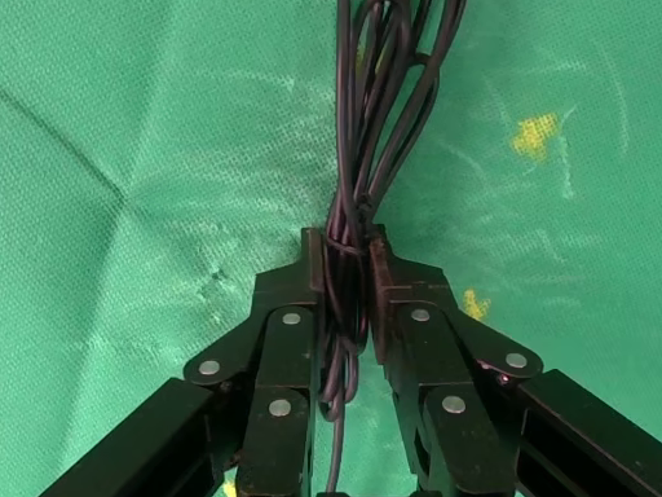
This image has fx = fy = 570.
Q1. Could you check which is nearer to the camera, pixel (356, 463) or pixel (141, 431)?
A. pixel (356, 463) B. pixel (141, 431)
A1. B.

Q2. Identify the one closer to the camera: pixel (263, 475) or pixel (645, 295).
A. pixel (645, 295) B. pixel (263, 475)
A2. B.

Q3. Need the camera-distance difference: pixel (190, 199) minus pixel (365, 44).
A. 26 centimetres B. 12 centimetres C. 6 centimetres D. 3 centimetres
A3. D.

Q4. What's the range from the camera to pixel (349, 161)?
A. 15 centimetres B. 24 centimetres
A4. A.

Q5. Report the point-to-point distance between pixel (263, 475) and pixel (190, 199).
A. 20 centimetres B. 11 centimetres
A5. B.

Q6. dist pixel (356, 463) to pixel (349, 161)?
A. 7 centimetres B. 11 centimetres
A6. B.

